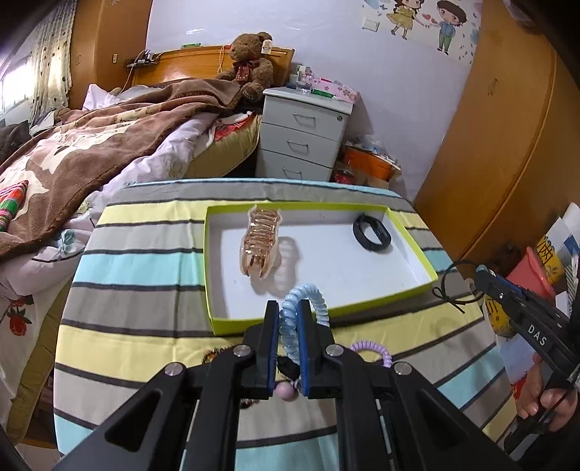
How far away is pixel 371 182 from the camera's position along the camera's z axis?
3.792 ft

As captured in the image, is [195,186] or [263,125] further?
[263,125]

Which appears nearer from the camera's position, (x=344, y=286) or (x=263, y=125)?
(x=344, y=286)

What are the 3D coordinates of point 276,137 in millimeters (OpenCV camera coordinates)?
(-51, -526, 956)

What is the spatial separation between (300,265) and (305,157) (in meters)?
0.867

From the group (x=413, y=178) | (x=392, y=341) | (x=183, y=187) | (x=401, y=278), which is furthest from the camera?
(x=413, y=178)

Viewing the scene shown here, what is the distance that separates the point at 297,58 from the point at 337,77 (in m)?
0.274

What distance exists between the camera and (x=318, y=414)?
0.151 meters

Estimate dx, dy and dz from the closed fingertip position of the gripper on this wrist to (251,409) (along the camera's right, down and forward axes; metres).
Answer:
(-0.029, 0.096, 0.016)

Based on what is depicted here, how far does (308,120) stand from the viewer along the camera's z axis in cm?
86.0

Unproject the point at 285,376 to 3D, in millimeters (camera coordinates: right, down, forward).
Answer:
(-1, 110, 170)

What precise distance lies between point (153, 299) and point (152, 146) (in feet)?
1.842

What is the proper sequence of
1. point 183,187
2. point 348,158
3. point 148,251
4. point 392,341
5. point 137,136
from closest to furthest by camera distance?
point 392,341 → point 148,251 → point 183,187 → point 137,136 → point 348,158

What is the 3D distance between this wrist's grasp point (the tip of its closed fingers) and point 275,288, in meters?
0.101

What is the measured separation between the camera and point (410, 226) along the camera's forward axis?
0.371m

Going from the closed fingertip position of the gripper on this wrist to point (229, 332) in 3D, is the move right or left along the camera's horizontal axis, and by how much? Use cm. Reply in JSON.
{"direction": "left", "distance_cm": 5.1}

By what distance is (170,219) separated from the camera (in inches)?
10.76

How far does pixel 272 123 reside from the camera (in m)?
0.910

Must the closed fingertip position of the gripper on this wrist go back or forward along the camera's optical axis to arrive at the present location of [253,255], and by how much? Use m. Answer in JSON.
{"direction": "forward", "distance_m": 0.076}

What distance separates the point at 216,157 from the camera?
2.543 ft

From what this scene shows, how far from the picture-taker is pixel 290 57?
0.942 meters

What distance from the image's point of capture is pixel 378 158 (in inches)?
43.61

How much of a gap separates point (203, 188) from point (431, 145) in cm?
142.4

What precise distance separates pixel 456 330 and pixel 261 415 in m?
0.273

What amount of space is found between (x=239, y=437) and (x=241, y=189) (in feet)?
1.082

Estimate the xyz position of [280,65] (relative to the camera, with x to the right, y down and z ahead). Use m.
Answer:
(-0.038, -1.077, 0.981)

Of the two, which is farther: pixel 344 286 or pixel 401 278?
pixel 401 278
